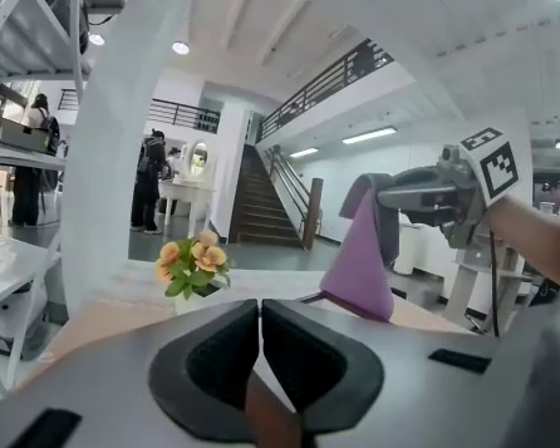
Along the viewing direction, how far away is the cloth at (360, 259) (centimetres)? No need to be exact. 28
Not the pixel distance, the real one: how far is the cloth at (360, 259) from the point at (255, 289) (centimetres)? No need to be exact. 30
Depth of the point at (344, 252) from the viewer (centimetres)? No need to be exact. 30
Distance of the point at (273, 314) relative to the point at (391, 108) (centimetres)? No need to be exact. 344
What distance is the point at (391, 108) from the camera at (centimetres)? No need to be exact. 245
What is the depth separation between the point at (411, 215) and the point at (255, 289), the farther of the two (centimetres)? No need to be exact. 21
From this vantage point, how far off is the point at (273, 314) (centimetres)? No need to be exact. 10
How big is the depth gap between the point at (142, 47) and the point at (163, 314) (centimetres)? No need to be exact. 15
